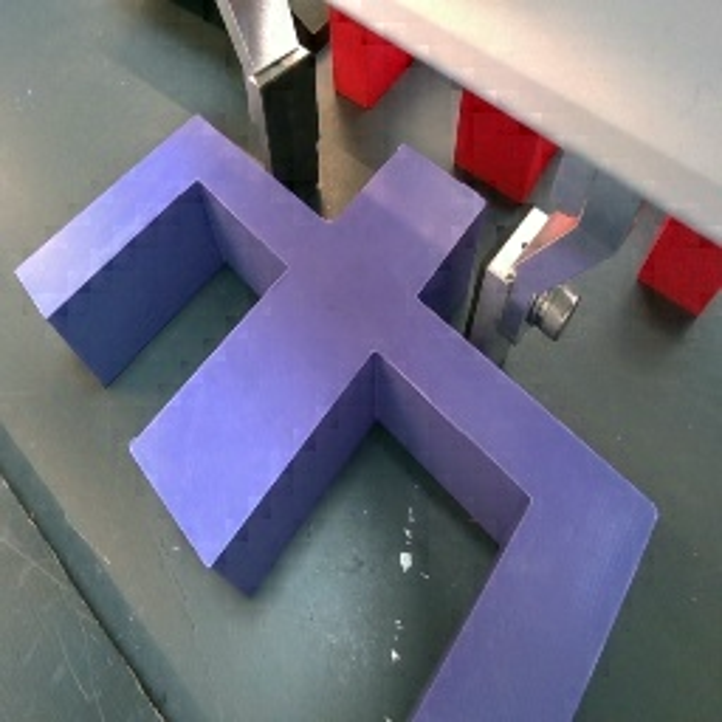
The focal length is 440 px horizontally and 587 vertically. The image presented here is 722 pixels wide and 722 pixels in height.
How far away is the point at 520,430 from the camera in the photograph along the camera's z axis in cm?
9.7

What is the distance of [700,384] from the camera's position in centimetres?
13.0

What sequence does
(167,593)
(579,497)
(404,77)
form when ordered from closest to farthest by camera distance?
(579,497) < (167,593) < (404,77)

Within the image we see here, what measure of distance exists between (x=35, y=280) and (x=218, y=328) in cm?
5.2

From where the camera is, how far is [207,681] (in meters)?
0.107

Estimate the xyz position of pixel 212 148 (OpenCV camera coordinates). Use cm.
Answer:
(-4.5, -5.1, 14.1)

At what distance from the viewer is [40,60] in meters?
0.224

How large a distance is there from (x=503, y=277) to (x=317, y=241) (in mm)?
50

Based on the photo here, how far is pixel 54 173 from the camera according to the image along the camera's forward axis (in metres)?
0.187

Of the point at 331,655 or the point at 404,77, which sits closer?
the point at 331,655

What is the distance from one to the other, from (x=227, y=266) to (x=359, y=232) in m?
0.061

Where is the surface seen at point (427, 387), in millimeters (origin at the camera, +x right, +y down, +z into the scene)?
(17, 5, 102)

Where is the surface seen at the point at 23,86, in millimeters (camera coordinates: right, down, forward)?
(-162, -102, 215)

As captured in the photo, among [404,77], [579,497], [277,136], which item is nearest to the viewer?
[579,497]

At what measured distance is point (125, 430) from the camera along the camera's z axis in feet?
0.448

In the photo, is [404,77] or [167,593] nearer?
[167,593]

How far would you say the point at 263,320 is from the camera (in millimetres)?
113

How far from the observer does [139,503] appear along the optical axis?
12.7 centimetres

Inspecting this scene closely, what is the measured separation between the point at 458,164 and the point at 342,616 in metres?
0.131

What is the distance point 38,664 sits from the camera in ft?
0.317

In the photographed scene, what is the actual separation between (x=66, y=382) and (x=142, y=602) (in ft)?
0.213

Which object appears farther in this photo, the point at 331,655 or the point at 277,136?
the point at 277,136

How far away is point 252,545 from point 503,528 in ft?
0.199
